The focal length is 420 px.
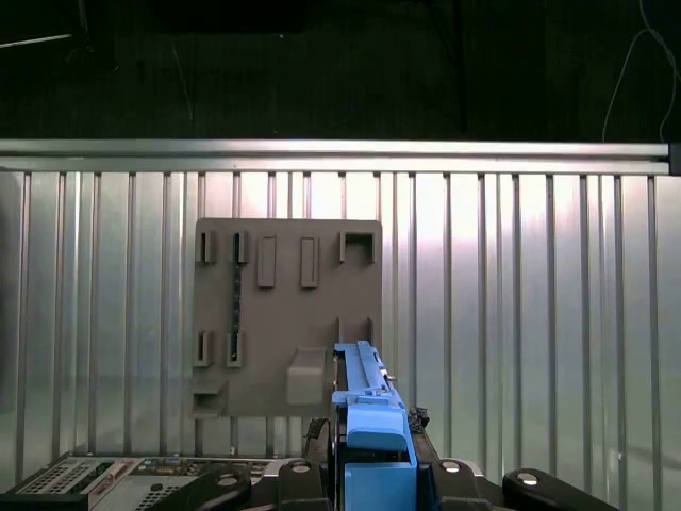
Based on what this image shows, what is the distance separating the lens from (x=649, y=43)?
133.3 centimetres

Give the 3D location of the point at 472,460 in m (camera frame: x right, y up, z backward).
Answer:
(0.148, -0.224, -0.469)

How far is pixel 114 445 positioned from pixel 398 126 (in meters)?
1.11

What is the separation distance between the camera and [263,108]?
128.9 centimetres

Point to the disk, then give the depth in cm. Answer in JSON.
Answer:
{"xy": [367, 416], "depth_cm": 13.4}

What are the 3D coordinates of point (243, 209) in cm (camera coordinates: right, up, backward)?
(-10.9, 5.7, -47.2)

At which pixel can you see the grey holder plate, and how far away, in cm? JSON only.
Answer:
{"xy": [288, 320], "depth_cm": 46.0}

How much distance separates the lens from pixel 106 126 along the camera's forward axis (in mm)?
1280

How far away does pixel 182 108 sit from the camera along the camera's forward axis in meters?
1.29

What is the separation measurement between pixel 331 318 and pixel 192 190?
0.21 metres

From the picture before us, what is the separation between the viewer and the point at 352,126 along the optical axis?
4.219ft

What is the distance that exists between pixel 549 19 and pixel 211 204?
135.6 cm

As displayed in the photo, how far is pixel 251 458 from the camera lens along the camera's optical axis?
0.46 m

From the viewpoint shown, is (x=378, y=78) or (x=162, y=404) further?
(x=378, y=78)

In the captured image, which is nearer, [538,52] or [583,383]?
[583,383]

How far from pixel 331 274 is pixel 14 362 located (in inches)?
14.40

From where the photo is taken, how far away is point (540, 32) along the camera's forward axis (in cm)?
131.0

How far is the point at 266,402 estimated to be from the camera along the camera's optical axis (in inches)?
18.08
